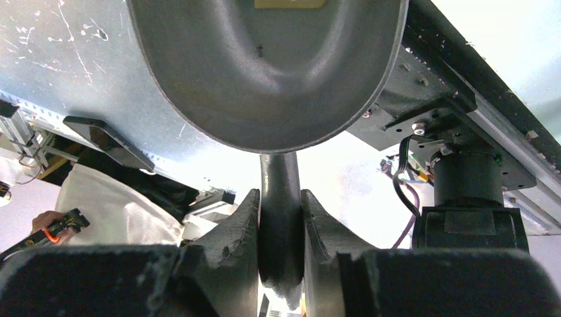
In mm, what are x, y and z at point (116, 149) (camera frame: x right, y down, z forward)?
(-310, -18, 526)

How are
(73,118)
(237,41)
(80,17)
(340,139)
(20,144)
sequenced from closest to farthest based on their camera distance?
(237,41) < (80,17) < (340,139) < (73,118) < (20,144)

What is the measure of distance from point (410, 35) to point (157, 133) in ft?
1.268

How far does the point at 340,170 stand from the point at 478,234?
0.213 metres

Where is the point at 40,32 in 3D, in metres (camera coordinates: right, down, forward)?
(-0.257, -0.134, 0.299)

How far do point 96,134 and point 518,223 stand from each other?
582mm

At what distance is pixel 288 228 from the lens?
4.57 inches

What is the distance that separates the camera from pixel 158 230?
85.0 cm

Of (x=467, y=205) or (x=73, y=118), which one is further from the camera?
(x=73, y=118)

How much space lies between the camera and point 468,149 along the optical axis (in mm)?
297

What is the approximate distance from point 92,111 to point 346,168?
15.72 inches

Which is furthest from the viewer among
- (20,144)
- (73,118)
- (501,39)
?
(20,144)

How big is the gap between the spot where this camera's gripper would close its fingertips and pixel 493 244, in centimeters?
20.0

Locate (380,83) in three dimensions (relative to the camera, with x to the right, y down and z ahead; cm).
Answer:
(2.8, -2.2, 8.2)

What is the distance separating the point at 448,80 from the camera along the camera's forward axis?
245 mm

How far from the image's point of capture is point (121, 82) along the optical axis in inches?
13.69

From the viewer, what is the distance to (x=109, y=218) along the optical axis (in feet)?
2.623

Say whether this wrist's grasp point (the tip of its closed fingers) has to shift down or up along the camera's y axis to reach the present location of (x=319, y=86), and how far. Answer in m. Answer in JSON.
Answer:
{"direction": "up", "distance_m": 0.046}

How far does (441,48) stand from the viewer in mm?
229

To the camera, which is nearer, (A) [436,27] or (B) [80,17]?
(A) [436,27]

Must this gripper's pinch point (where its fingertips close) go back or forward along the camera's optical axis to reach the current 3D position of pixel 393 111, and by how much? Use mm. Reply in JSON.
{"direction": "forward", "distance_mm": 139}

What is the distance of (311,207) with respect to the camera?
11.3cm

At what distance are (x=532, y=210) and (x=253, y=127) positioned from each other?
1.597 feet

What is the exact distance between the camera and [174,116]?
397 millimetres

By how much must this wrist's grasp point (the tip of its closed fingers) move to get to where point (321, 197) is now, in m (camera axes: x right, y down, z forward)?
(0.074, 0.057, 0.399)

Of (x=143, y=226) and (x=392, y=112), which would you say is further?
(x=143, y=226)
